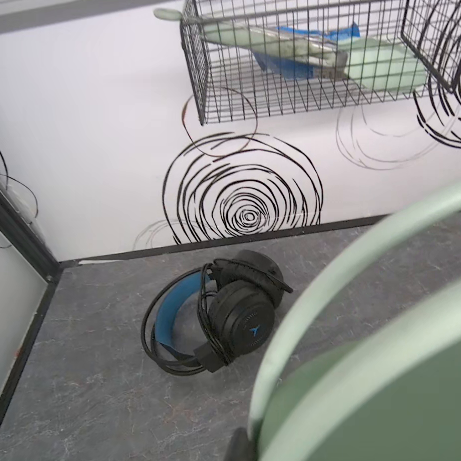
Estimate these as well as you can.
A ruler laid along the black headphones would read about 24.4 centimetres.
